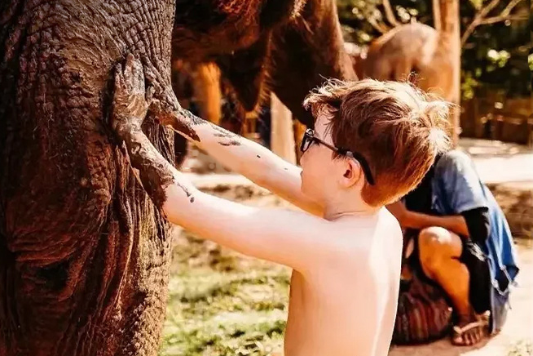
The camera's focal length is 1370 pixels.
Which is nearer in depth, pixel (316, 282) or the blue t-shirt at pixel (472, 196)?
Pixel (316, 282).
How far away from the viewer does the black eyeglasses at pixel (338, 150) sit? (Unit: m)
About 2.24 m.
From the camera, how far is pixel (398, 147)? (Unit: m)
About 2.21 m.
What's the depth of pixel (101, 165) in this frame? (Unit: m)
About 2.18 m.
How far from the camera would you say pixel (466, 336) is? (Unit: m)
About 3.99 m.
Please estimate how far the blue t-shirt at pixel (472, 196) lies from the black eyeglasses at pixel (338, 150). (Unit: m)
About 1.77 m.
